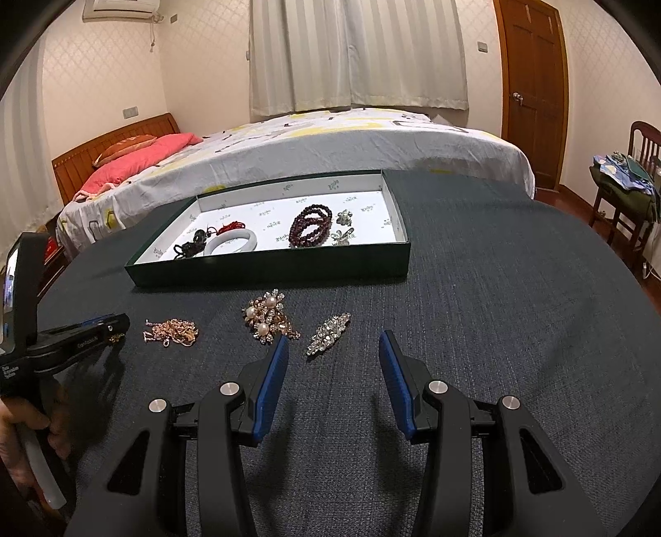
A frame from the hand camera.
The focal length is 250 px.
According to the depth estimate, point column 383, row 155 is 0.517 m from the camera.
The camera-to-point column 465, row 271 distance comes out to 0.215 m.
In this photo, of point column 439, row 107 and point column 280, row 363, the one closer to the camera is point column 280, row 363.
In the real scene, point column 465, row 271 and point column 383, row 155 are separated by 0.403 m, point to point.
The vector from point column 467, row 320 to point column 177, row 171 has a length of 0.782 m.
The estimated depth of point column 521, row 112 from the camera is 1.327 m.
